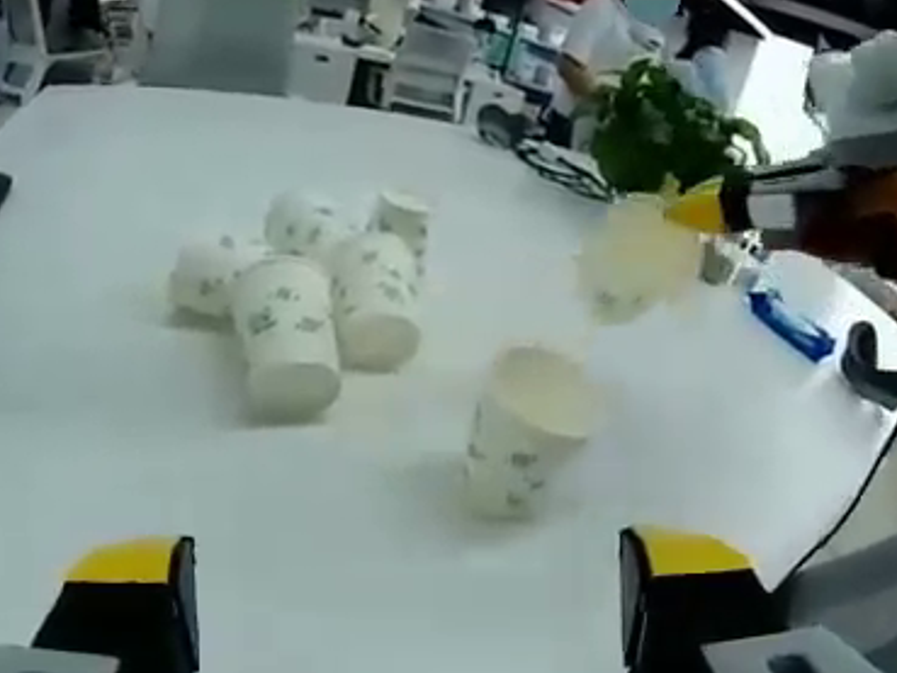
Question: For the white paper cup at (x=283, y=314) and the green potted plant, which is farther from the camera? Reply in plain English.
Answer: My answer is the green potted plant.

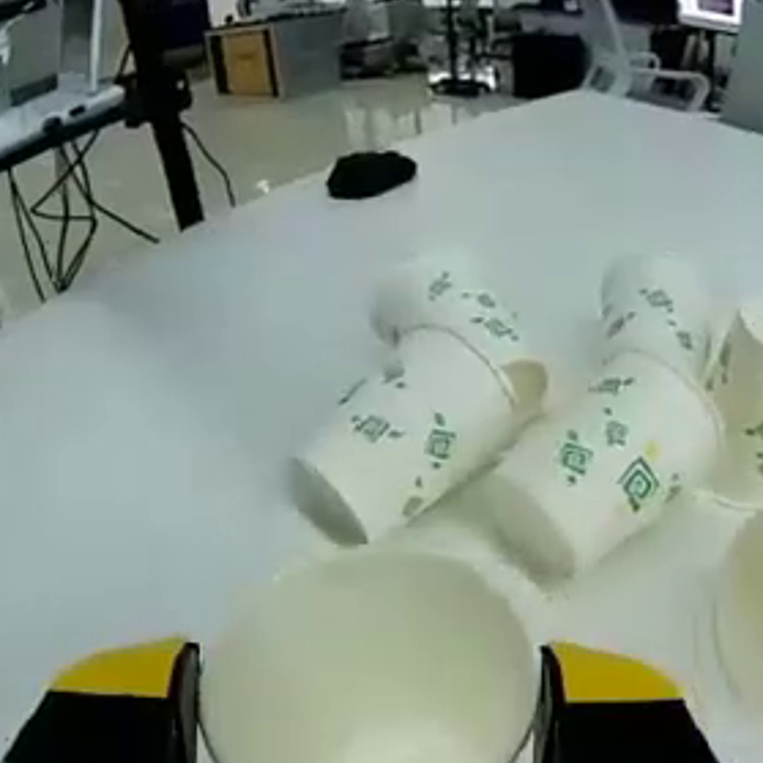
Question: For the paper cup at (x=373, y=682) and the plain cup at (x=422, y=422), which is farther from the camera? Reply in plain English.
Answer: My answer is the plain cup.

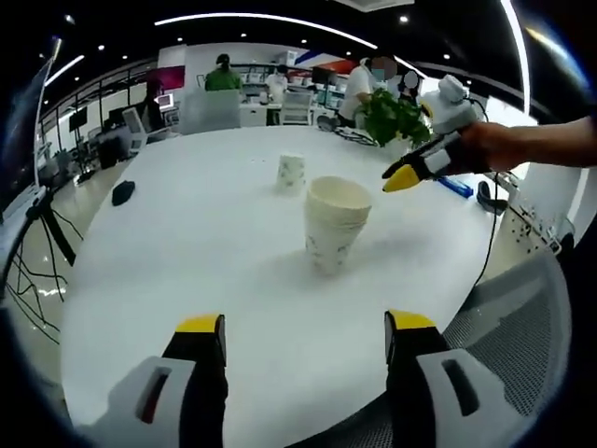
Question: For the plant and the paper cup at (x=291, y=168), which is farther from the camera? Reply in plain English.
Answer: My answer is the plant.

